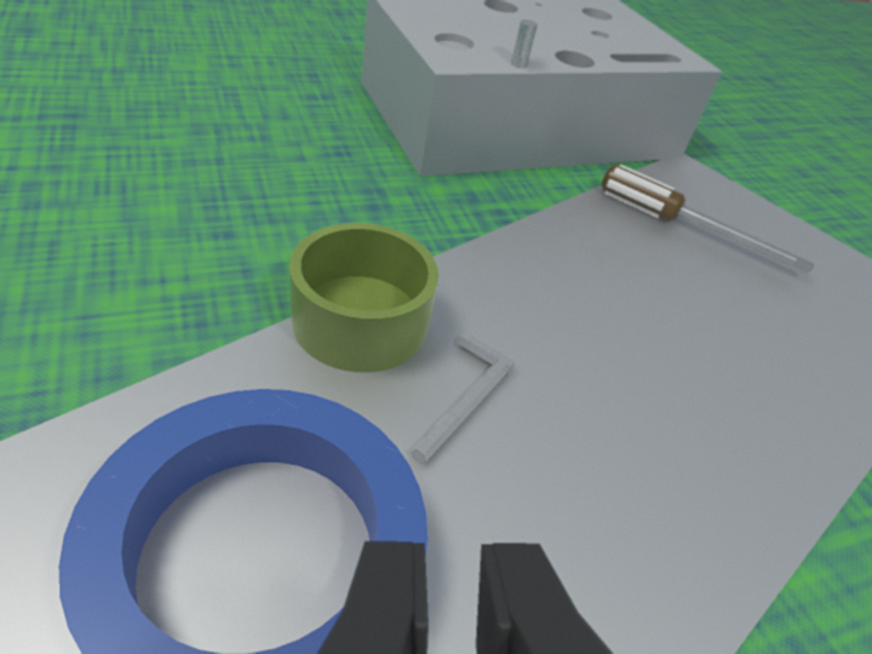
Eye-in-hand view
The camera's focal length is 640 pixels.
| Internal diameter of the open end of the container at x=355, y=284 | 56 mm |
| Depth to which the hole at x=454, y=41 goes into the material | 5 mm |
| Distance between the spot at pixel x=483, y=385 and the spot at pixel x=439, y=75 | 187 mm |
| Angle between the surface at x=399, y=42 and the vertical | 0° |
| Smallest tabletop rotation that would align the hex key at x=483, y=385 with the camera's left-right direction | 55° |
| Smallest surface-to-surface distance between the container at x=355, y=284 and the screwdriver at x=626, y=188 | 170 mm |
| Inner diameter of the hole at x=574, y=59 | 26 mm |
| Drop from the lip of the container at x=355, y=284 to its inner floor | 29 mm |
